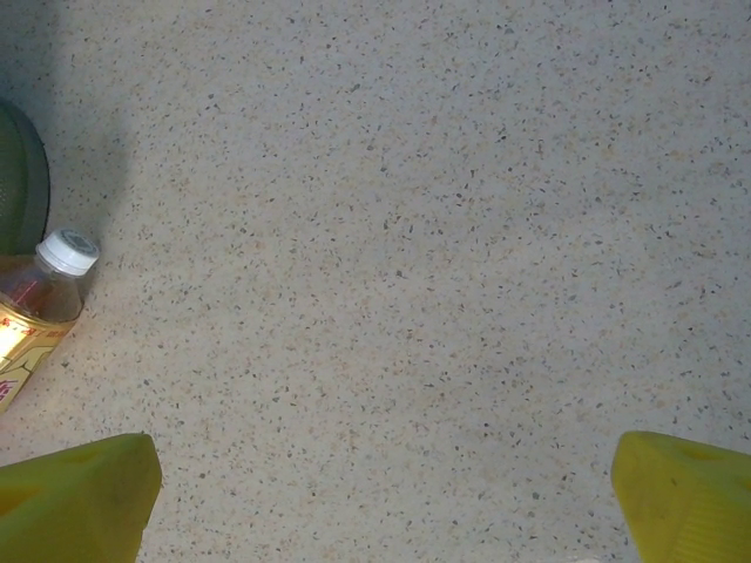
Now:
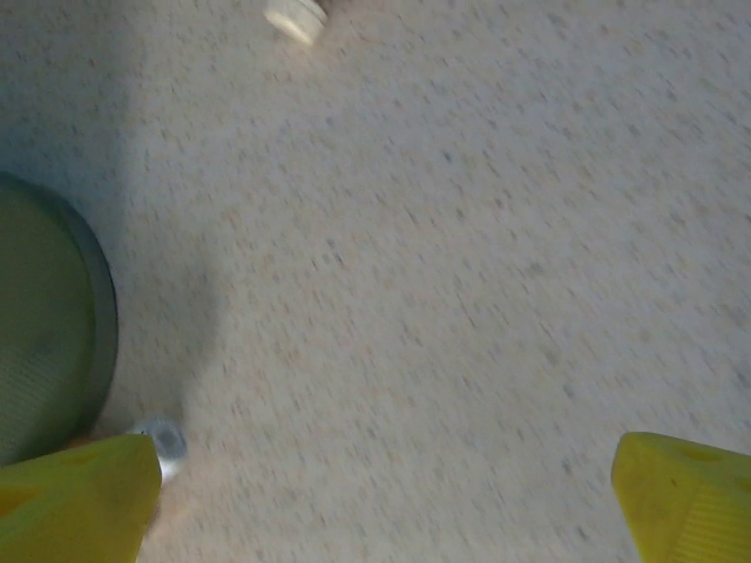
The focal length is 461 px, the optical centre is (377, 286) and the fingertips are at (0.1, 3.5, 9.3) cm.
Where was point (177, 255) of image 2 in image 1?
[96, 125]
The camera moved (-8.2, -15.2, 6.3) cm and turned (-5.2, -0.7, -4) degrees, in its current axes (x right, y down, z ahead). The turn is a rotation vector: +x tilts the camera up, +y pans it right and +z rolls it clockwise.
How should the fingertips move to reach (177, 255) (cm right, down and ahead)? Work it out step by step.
Same point in image 1: (96, 125)
Lens distortion: small
With the camera's turn undone = (96, 125) rotated by (5.2, 0.7, 4) degrees = (107, 58)
Shift in y = 58 - 255 = -197 px
Pixels from centre = 58 - 286 = -228 px
Depth = (focal length · move down - pixels from centre · move ahead) / shift = (461 · (-15.2) - (-228) · 6.3) / (-197) = (-7007.2 - (-1436.4)) / (-197) = -5570.8 / (-197) = 28.3 cm
Right of the camera = (x - centre x) · depth / focal length = (177 - 377) · 28.3 / 461 = -12.3 cm
Down from the camera = (y - centre y) · depth / focal length = (255 - 286) · 28.3 / 461 = -1.9 cm
From the fingertips = (right, down, depth) - fingertips = (-12.3, -1.9, 28.3) - (0.1, 3.5, 9.3) = (-12.4, -5.4, 19.0) cm
If I closed now, would that point be between the fingertips? no
